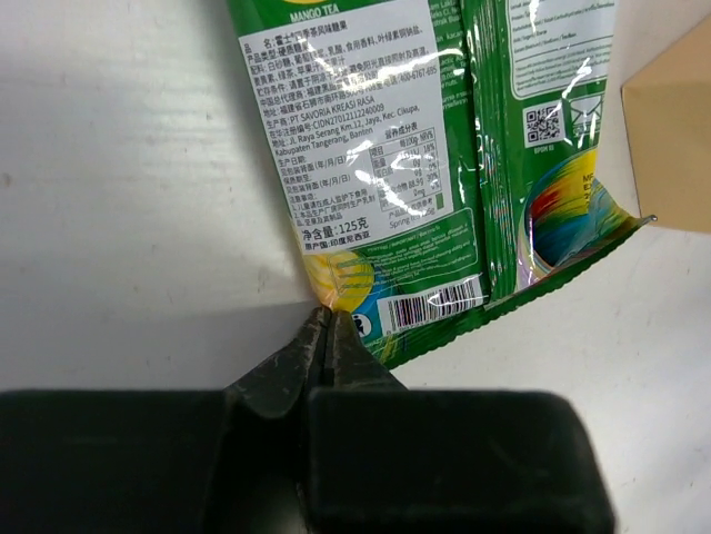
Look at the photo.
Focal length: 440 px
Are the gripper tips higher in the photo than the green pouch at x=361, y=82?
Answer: no
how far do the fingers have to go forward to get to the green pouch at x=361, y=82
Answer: 0.023 meters
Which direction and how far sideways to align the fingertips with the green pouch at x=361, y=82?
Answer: 0.009 meters right
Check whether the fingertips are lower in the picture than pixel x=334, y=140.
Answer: yes
